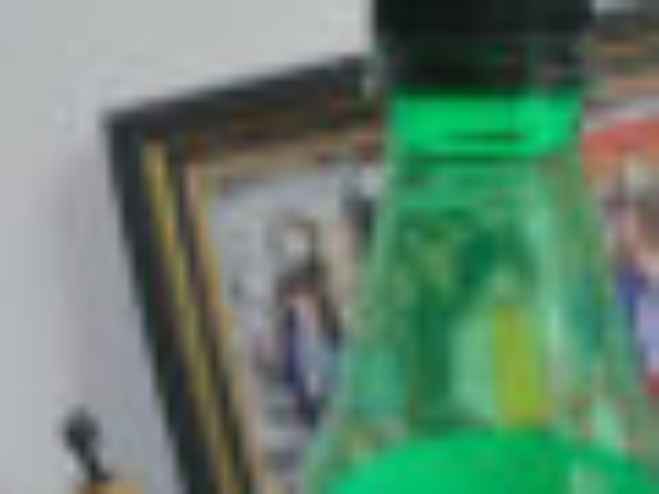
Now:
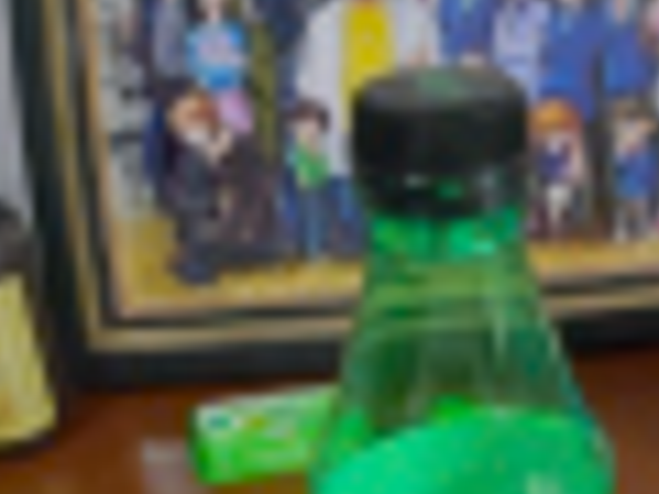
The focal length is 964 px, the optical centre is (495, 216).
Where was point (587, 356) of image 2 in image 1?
out of view
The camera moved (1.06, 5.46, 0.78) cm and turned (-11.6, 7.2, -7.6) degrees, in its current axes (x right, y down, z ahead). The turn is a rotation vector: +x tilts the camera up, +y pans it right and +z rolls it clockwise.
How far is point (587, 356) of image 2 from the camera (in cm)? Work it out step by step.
Same point in image 1: out of view, so can't triangulate
Estimated depth ≈ 56.2 cm
